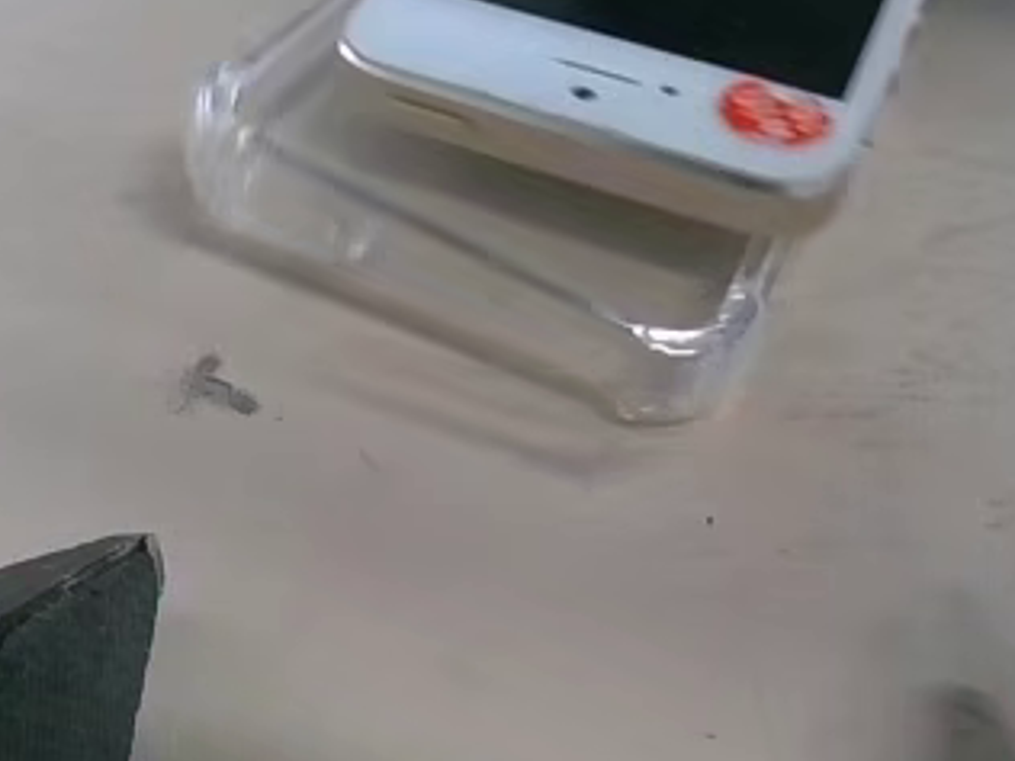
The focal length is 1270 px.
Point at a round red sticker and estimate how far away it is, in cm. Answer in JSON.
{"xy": [775, 110], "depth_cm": 12.5}
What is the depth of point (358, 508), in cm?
11.0
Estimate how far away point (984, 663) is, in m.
0.105
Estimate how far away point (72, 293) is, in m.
0.120
